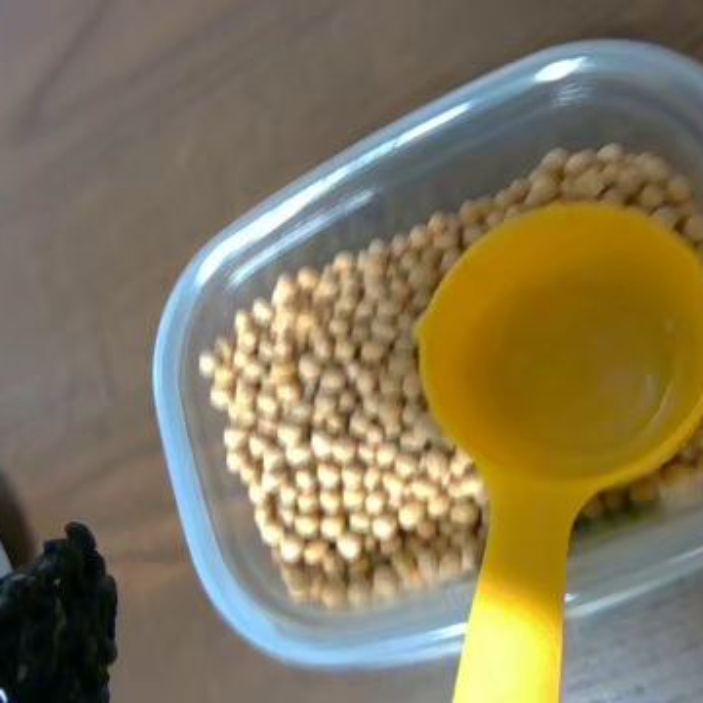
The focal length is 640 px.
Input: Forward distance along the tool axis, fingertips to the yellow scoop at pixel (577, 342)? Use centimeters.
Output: 6.6cm
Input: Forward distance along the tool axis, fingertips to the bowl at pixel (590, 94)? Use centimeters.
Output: 8.9cm
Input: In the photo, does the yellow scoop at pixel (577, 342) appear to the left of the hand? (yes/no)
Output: no
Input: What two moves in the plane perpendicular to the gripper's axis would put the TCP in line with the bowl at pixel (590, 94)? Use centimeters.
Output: 4.4cm right, 6.4cm up
